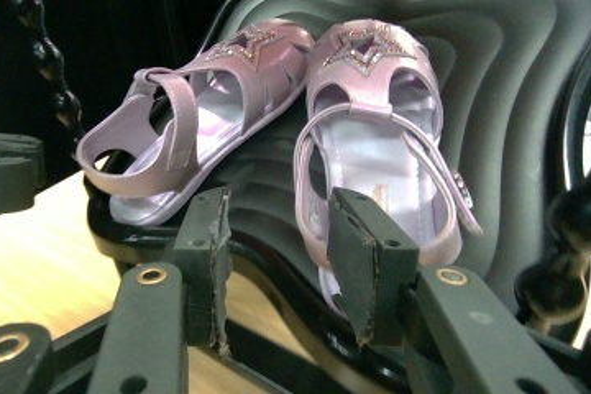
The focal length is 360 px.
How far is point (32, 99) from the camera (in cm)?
97.6
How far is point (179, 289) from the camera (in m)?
0.067
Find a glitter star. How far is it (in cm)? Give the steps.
Pixel: (366, 45)
Edges: (327, 59), (398, 44)
Size in the image = sqrt((398 - 327)**2 + (59 - 44)**2) = 73 px
Actual size ~ 3.5 cm
Distance from the camera = focal length * actual size / size in the image = 360 * 3.5 / 73 = 17.3 cm
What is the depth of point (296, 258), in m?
0.180
